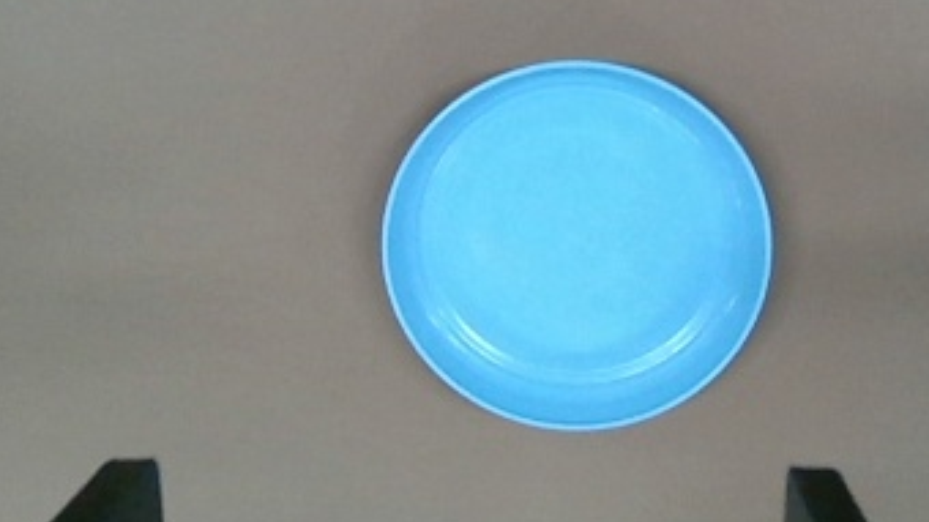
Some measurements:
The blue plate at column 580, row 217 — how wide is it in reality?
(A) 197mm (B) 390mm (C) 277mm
A
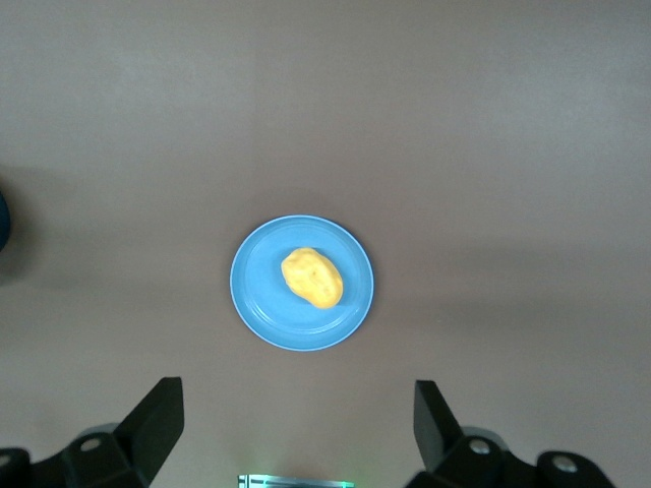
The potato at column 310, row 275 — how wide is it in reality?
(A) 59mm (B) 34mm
A
